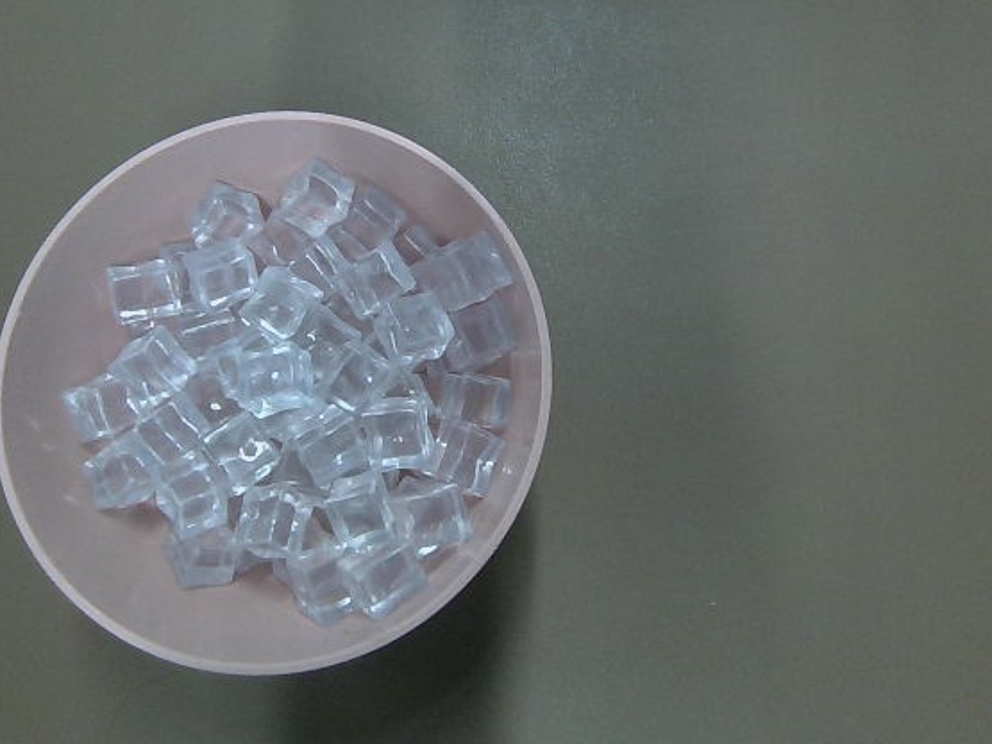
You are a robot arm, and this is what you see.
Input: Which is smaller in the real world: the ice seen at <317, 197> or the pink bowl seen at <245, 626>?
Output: The ice.
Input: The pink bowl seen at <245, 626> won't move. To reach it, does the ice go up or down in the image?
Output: Down.
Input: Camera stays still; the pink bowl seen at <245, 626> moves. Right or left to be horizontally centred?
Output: Right.
